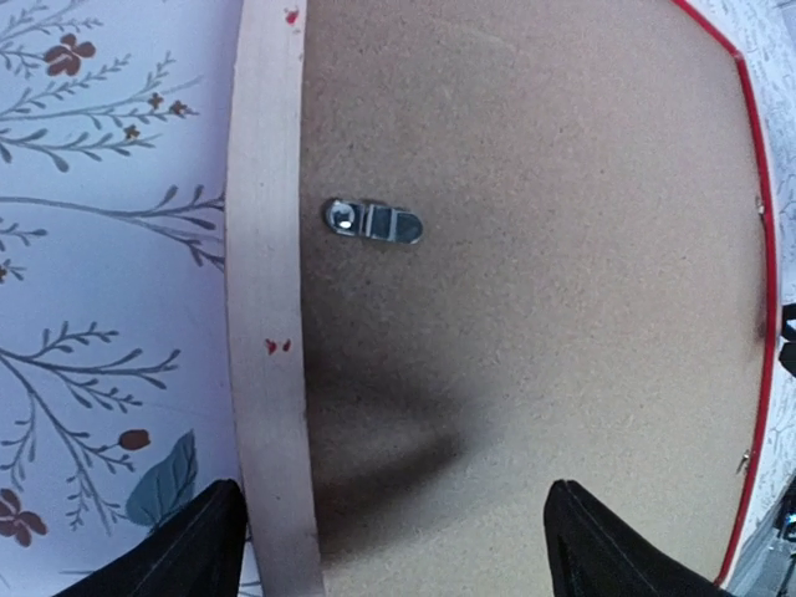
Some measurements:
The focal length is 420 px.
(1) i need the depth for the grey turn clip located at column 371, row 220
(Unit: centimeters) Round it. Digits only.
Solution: 11
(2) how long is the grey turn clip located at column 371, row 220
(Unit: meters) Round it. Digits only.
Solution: 0.03
